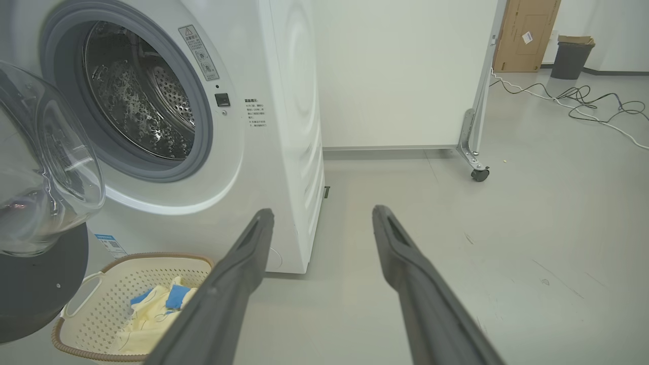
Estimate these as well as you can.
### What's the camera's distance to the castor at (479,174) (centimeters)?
95 cm

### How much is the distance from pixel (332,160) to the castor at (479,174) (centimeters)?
61 cm

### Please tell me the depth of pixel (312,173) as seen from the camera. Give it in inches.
28 in

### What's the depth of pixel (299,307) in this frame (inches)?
24 in

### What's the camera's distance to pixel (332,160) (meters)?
1.20 m

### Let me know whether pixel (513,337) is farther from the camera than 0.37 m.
Yes

